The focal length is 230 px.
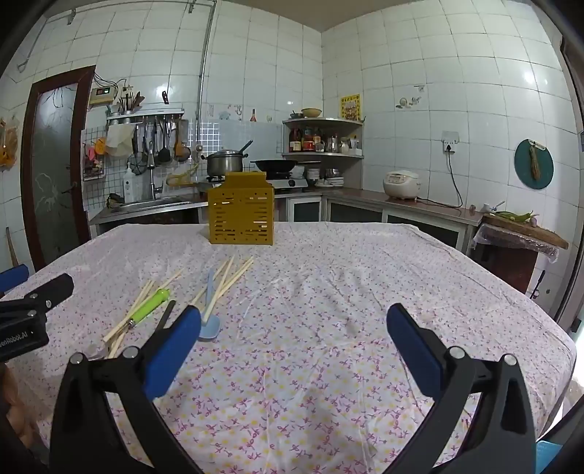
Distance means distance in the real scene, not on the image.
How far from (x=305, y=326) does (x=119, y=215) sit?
1076 mm

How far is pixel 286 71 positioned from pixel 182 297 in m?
2.31

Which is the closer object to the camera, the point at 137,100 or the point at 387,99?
the point at 137,100

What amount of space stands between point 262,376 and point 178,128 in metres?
1.71

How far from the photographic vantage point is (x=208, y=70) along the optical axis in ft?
4.46

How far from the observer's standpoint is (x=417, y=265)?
406 millimetres

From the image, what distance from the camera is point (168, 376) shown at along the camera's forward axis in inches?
2.55

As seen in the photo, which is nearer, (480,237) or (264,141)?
(480,237)

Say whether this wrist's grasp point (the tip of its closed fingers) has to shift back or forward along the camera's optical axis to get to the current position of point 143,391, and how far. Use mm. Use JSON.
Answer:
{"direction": "back", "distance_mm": 85}

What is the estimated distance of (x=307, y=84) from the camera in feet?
6.47

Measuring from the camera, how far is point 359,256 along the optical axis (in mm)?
452

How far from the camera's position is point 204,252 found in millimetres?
454

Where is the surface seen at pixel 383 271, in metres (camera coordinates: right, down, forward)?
(0.164, 0.058, 0.381)

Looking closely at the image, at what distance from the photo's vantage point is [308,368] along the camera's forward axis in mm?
185

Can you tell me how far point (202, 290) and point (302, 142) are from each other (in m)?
1.92

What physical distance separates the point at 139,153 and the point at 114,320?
4.995 ft

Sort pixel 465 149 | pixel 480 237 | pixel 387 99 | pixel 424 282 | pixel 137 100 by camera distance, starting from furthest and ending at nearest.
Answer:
pixel 387 99 > pixel 465 149 > pixel 137 100 > pixel 480 237 > pixel 424 282

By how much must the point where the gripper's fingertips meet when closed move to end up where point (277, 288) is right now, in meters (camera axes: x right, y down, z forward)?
(-0.024, 0.037, 0.202)

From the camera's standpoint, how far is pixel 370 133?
1.81m

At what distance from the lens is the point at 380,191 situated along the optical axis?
1.87m

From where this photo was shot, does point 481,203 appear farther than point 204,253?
Yes

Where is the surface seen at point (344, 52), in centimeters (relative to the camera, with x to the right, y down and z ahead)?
(55.3, -199.0, 172.1)

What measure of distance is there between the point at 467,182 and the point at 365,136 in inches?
40.13

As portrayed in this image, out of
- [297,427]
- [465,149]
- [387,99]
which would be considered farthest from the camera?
[387,99]

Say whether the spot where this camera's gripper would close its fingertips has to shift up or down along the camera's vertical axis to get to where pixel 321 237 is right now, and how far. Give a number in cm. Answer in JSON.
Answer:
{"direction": "up", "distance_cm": 4.0}

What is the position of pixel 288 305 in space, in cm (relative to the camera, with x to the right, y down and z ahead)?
(-0.5, 8.8, 29.1)

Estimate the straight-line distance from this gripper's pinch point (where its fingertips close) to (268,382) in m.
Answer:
0.10
